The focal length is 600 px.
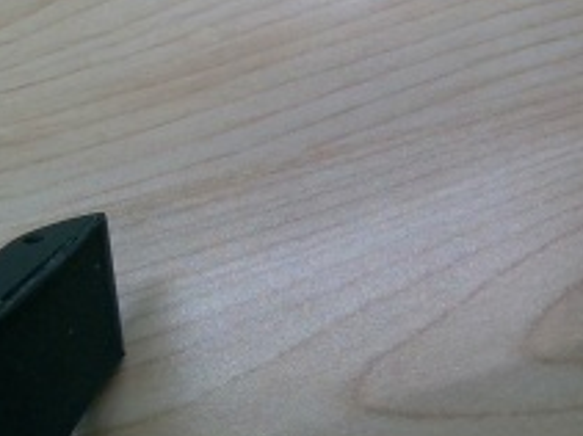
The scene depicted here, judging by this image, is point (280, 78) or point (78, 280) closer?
point (78, 280)

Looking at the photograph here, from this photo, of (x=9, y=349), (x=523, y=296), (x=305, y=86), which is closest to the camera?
(x=9, y=349)

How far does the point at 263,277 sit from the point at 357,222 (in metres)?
0.02

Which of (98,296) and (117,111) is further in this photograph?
(117,111)

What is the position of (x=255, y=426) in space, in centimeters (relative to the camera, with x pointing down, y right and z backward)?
(3.2, -0.5, -9.5)

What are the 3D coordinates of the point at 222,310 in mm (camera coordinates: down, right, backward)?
(15, -11, -103)

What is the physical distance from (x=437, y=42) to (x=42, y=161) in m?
0.08

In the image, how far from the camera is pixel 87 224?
8.3cm

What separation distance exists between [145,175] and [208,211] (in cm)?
1.4

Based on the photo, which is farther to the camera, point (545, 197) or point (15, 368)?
point (545, 197)

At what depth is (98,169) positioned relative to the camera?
11.6 centimetres

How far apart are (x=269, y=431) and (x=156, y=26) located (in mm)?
84

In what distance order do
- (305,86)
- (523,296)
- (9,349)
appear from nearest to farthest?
(9,349) < (523,296) < (305,86)

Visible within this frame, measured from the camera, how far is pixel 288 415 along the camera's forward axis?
3.74 inches

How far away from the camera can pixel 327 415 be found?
0.09m

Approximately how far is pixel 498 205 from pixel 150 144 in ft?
0.22

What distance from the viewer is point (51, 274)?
0.07 meters

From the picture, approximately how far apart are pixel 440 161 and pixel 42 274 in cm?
7.0

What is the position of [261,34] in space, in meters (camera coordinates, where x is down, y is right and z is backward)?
(-0.038, -0.006, -0.125)

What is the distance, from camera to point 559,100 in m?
0.11

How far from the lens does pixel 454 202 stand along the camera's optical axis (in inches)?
4.19

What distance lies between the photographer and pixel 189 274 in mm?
106

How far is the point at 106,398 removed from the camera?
3.89 inches
